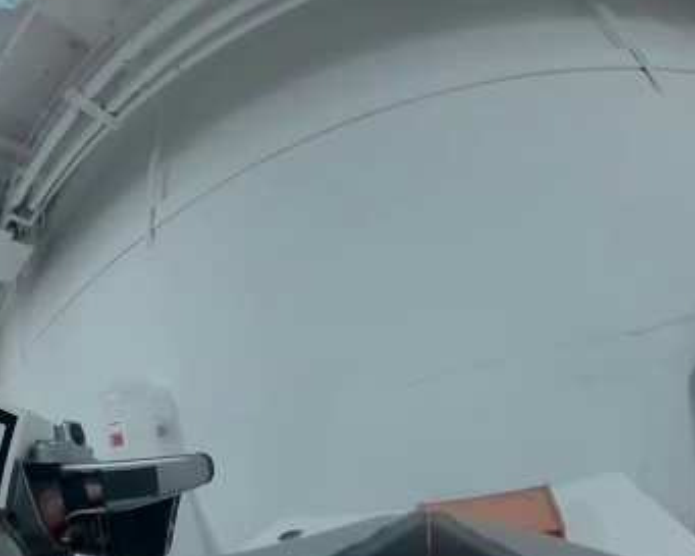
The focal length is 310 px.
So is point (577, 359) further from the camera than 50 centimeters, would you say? Yes
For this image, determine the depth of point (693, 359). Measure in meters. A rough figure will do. 0.53
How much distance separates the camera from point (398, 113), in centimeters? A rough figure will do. 122
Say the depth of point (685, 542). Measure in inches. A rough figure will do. 5
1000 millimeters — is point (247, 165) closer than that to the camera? No
